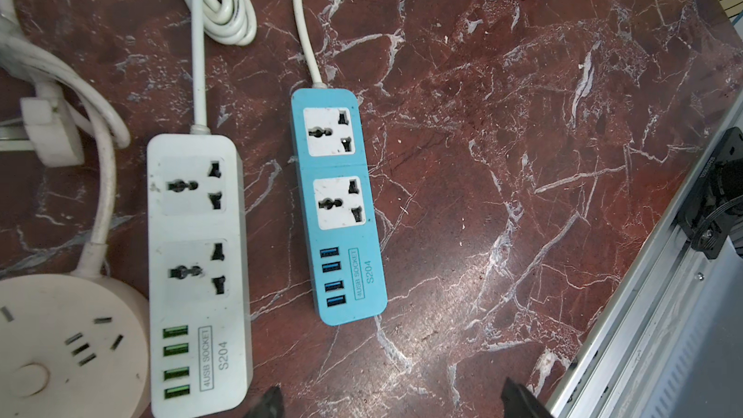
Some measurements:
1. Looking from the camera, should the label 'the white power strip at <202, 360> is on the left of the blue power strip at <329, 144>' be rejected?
No
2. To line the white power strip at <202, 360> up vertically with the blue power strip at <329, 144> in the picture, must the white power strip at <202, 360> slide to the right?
Yes
